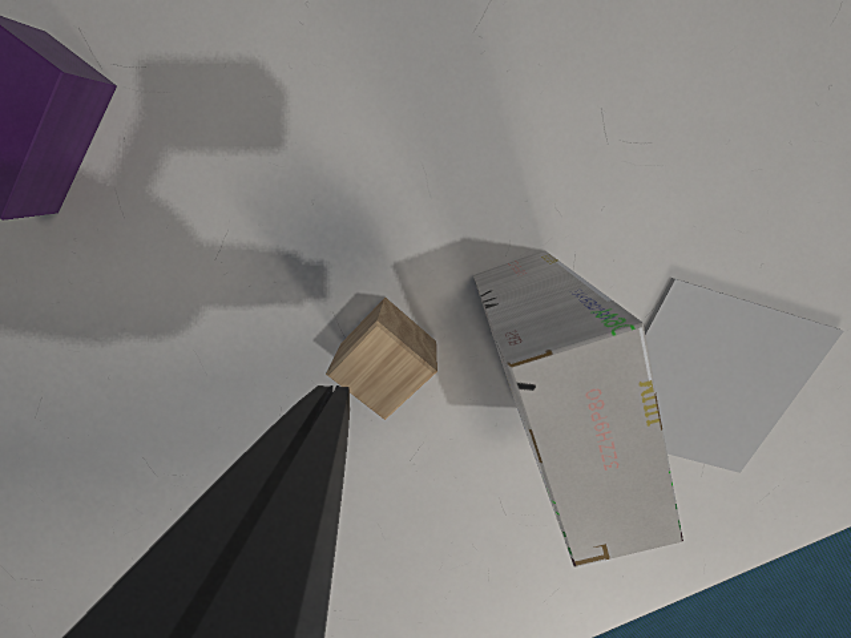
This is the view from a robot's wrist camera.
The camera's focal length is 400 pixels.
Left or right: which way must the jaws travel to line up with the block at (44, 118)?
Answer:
left
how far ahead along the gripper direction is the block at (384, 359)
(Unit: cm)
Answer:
5.5
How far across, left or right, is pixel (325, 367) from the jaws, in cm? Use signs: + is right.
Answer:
-2.9
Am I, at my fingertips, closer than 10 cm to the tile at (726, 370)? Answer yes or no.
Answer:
no
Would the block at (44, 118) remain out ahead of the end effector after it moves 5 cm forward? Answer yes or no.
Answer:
yes
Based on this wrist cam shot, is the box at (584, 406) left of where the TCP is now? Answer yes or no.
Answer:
no
